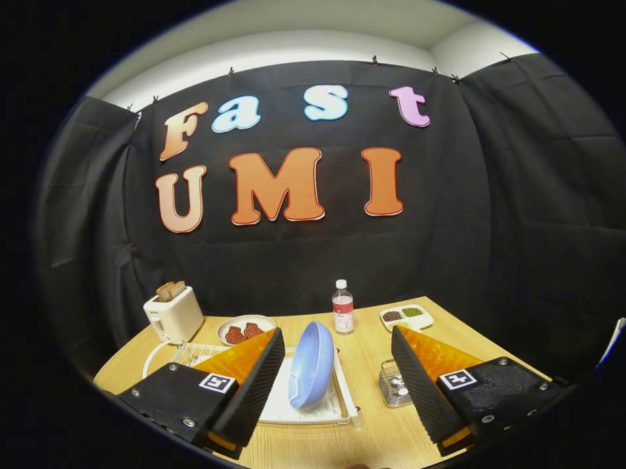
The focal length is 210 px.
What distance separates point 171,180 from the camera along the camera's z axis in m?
0.740

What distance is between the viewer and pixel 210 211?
762 millimetres

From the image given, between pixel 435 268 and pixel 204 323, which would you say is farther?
pixel 435 268

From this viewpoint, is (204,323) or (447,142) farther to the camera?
(447,142)

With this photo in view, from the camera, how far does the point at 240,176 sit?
74.5 cm

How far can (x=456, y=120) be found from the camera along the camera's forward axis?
0.667m

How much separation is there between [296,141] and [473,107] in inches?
34.16

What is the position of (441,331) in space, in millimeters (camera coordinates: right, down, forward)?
(361, 319, 466)

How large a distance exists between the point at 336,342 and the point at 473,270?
2.269 ft

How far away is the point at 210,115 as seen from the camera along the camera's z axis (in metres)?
0.710

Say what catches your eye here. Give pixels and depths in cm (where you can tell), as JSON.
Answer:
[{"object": "clear bottle", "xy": [343, 307]}, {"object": "white toaster", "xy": [173, 313], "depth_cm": 47.0}, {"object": "small clear mesh basket", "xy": [388, 385]}, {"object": "pale blue plate", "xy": [311, 365]}, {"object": "white dish rack", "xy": [303, 408]}]

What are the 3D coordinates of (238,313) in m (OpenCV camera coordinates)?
(-0.325, 0.378, 0.810)

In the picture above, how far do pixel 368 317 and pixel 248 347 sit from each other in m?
0.634

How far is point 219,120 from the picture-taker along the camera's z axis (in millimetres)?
714

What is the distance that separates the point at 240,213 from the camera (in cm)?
76.3

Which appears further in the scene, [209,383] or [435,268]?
[435,268]

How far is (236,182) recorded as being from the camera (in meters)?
0.749

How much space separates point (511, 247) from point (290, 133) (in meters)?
1.026
